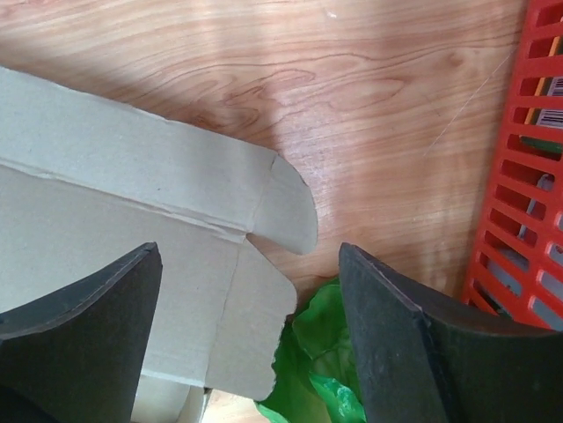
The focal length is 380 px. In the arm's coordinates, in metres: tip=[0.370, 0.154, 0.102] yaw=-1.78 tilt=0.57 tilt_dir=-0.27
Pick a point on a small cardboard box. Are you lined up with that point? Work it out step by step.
Small cardboard box: at (40, 176)
Going straight down, the gripper lands at: (235, 207)
Offset right in the picture ~ -0.104 m
Offset up in the picture ~ 0.019 m
Picture right, in the arm's axes = (cos(yaw), sin(yaw)) = (cos(-1.78), sin(-1.78)) = (-0.208, -0.978)
Picture up, in the arm's axes = (-sin(yaw), cos(yaw)) = (0.978, -0.208)
Move = offset right * picture right + offset up * picture up = -0.104 * (-0.208, -0.978) + 0.019 * (0.978, -0.208) = (0.040, 0.098) m
New position = tip + move = (0.370, 0.154) + (0.040, 0.098) = (0.410, 0.252) m
Length of the move = sqrt(0.040**2 + 0.098**2) = 0.106 m
Lined up (within 0.02 m)? 0.106 >= 0.02, so no
